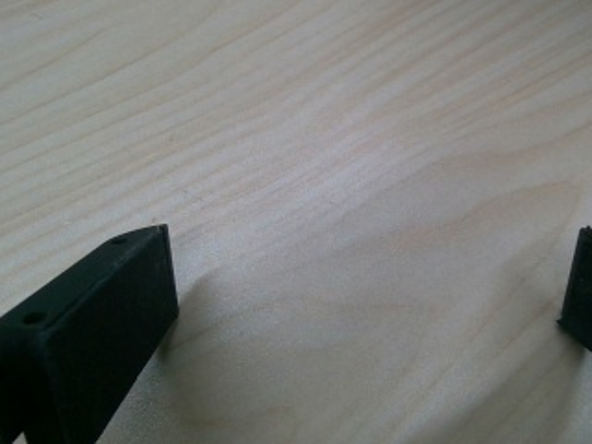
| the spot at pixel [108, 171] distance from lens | 12.3 cm. |
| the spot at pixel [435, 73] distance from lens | 12.8 cm. |
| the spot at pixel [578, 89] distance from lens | 12.0 cm. |
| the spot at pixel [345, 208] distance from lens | 11.0 cm. |
